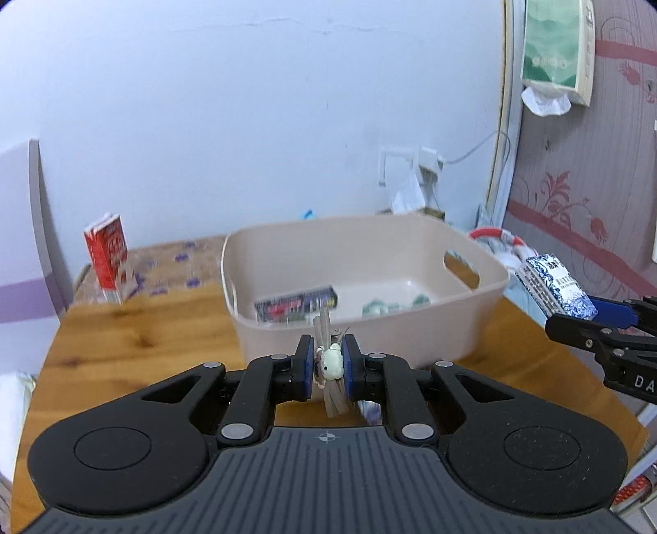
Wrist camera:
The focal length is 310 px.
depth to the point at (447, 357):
310 mm
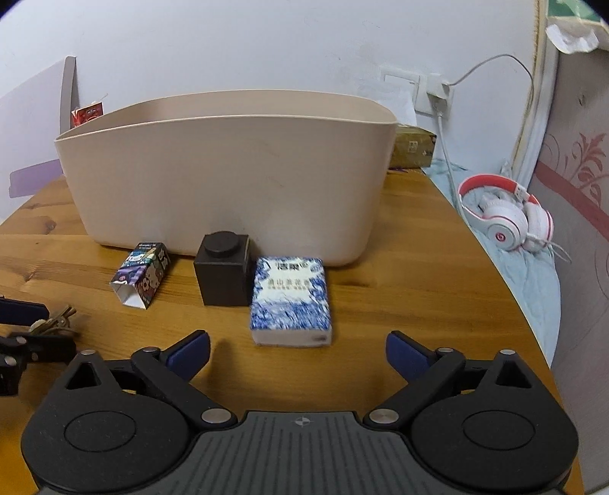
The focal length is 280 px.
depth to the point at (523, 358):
160 mm
